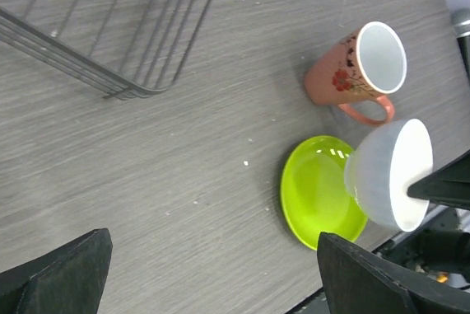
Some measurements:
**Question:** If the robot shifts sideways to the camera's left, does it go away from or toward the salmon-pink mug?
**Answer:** away from

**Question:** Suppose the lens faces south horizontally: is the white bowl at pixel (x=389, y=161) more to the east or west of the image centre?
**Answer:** west

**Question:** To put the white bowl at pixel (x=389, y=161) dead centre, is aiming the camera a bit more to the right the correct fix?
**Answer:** yes

